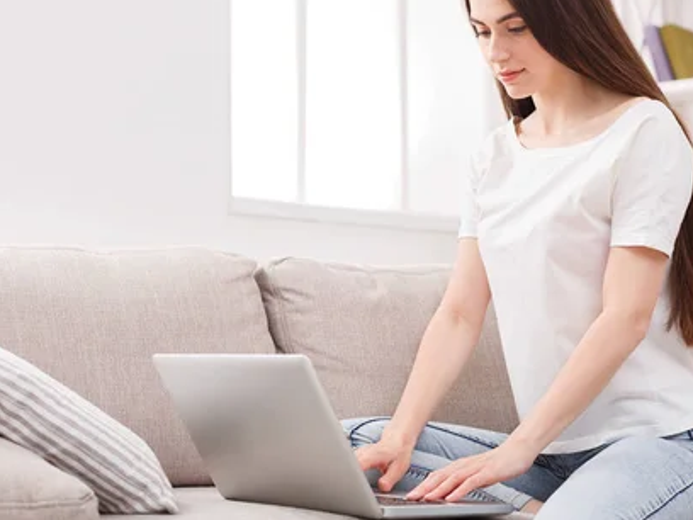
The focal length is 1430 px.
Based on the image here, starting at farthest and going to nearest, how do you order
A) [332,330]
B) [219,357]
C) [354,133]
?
[354,133]
[332,330]
[219,357]

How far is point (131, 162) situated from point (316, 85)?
38.8 inches

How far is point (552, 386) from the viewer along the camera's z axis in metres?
1.91

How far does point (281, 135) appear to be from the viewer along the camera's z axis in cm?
383

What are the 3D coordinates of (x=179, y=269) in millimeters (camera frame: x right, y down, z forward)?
(-282, 16, 2403)

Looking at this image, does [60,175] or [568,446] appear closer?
[568,446]

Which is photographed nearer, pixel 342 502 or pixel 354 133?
pixel 342 502

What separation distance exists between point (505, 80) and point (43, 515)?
98 centimetres

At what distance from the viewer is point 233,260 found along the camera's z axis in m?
2.48

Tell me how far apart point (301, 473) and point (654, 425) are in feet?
1.71

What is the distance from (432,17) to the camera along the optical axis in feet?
14.0

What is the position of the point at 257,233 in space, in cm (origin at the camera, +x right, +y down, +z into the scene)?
(-21, -6, 342)

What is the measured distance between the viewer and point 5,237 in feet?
9.51

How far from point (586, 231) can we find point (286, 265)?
0.69m

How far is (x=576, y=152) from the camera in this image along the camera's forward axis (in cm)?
207

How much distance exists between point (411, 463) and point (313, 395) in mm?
456

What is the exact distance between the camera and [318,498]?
180cm

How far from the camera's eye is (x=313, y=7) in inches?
157

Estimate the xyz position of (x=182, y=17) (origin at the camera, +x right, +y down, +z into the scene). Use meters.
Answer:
(-0.38, -0.55, 3.25)

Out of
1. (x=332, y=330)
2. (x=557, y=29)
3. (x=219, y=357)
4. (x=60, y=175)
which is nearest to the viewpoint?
(x=219, y=357)

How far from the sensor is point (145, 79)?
3163mm

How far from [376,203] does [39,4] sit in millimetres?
1385

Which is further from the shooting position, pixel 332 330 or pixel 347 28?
pixel 347 28
